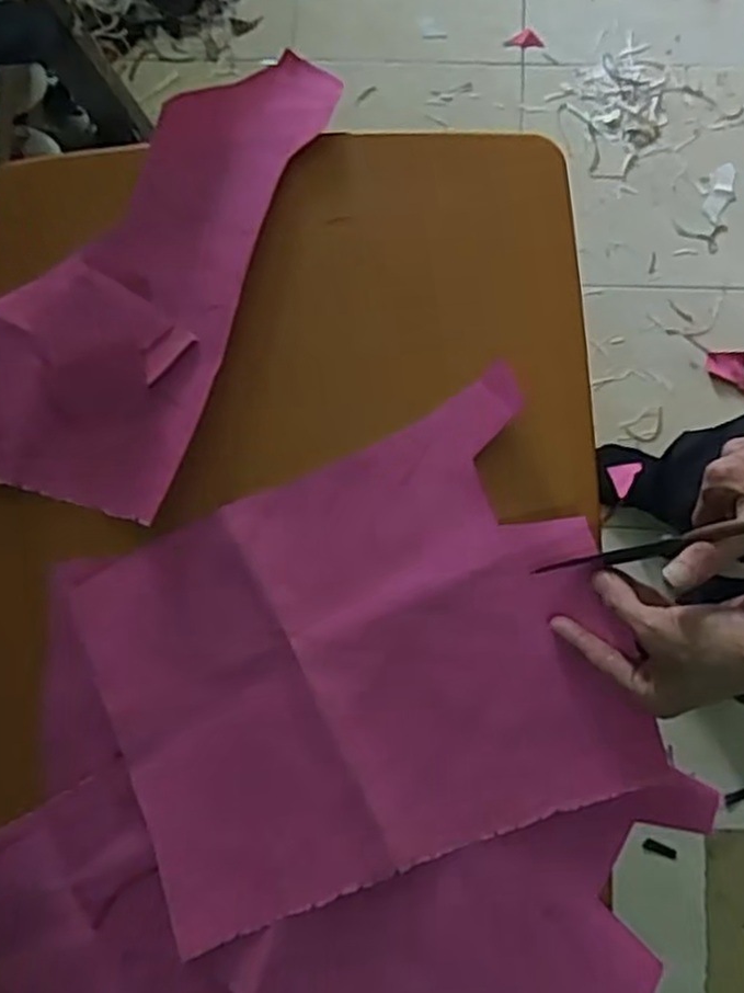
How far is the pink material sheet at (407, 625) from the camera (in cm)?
59.0
